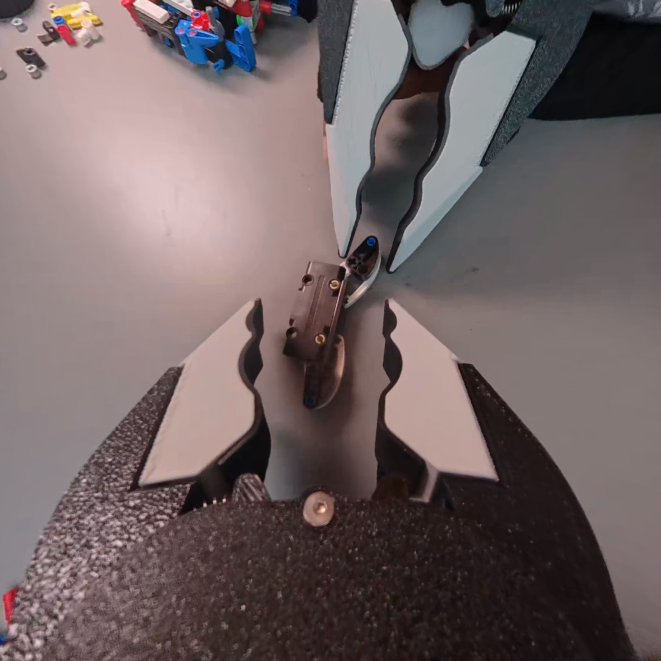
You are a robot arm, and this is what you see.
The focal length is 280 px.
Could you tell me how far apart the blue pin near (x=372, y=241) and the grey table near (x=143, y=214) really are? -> 151 millimeters
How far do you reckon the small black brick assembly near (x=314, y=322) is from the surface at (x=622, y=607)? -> 202 millimeters
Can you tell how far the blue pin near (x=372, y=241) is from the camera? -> 159 millimeters
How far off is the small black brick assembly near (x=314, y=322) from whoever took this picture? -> 153 millimeters
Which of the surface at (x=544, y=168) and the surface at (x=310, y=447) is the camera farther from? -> The surface at (x=544, y=168)
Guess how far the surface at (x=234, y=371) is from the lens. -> 89 millimeters
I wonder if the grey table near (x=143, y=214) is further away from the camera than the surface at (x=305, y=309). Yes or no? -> Yes
